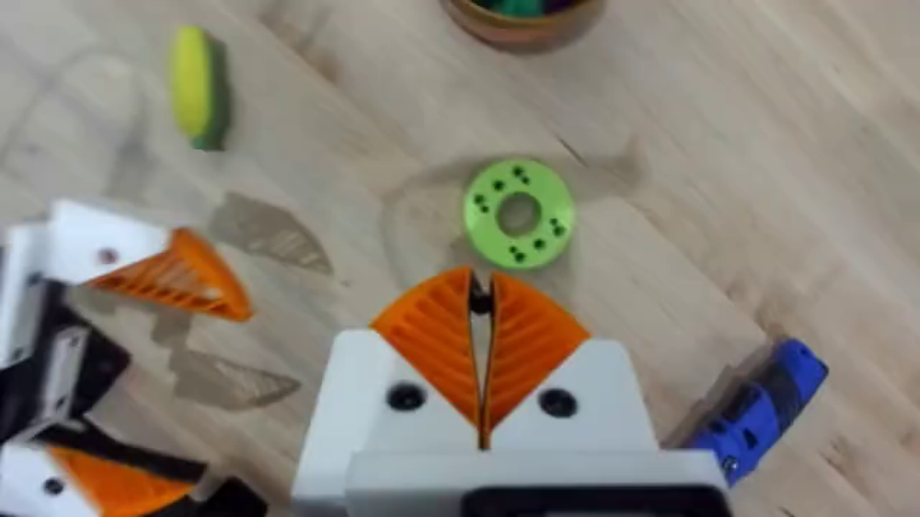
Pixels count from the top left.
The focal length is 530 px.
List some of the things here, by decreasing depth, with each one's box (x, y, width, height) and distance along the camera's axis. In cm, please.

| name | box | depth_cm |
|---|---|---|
| blue tool | [686, 339, 142, 146] | 44.9 |
| green ring | [464, 159, 111, 111] | 42.3 |
| yellow green sponge | [171, 26, 59, 125] | 39.0 |
| brown bowl | [441, 0, 163, 50] | 35.6 |

